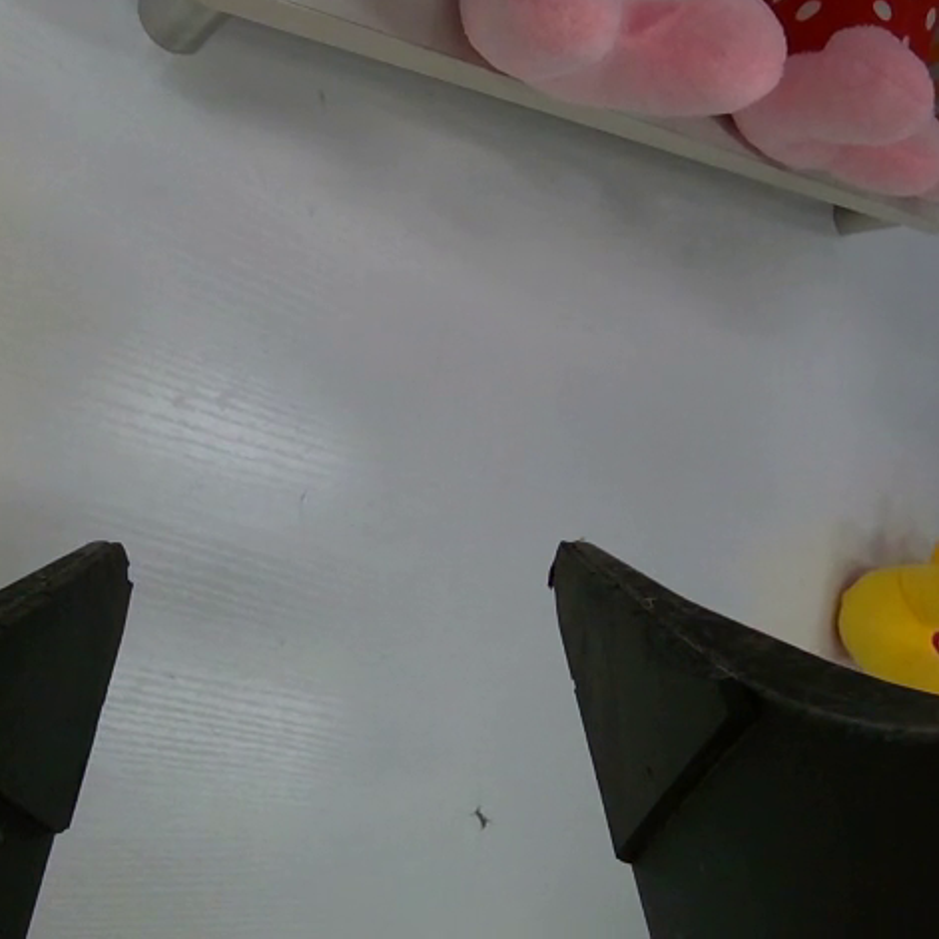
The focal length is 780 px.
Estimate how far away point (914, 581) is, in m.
0.509
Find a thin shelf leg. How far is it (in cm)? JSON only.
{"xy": [176, 20], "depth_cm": 24.9}
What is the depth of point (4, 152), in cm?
23.9
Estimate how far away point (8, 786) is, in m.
0.101
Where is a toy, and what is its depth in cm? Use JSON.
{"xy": [628, 46], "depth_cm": 22.5}
